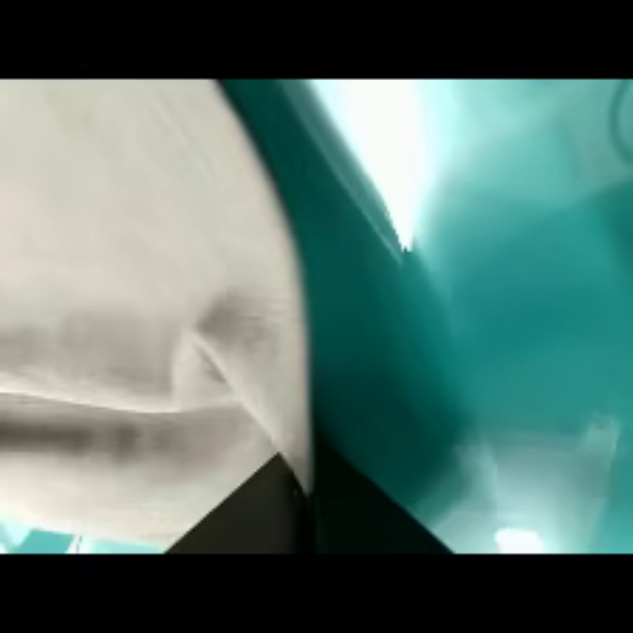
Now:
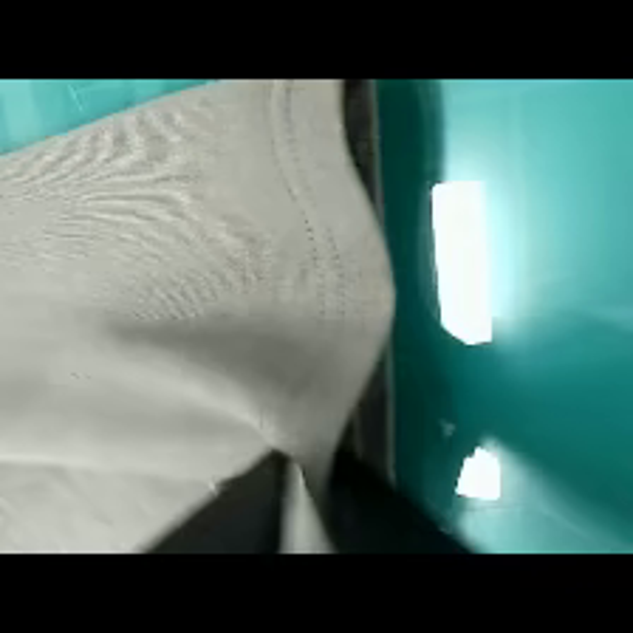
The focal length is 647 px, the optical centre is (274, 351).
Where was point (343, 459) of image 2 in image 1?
on the gripper
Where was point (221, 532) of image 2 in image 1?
on the gripper
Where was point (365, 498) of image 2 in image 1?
on the gripper
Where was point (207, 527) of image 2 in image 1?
on the gripper
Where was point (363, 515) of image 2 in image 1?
on the gripper
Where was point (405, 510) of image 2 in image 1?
on the gripper
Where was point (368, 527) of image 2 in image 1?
on the gripper
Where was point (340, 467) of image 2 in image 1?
on the gripper
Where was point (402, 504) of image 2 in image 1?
on the gripper
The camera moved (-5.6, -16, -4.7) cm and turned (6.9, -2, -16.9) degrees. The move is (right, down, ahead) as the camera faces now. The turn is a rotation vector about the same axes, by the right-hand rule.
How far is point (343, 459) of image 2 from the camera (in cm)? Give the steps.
Match in image 1: it moves with the camera, so can't triangulate
Depth ≈ 15.1 cm
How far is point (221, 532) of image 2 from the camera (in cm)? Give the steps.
Match in image 1: it moves with the camera, so can't triangulate
Depth ≈ 11.4 cm
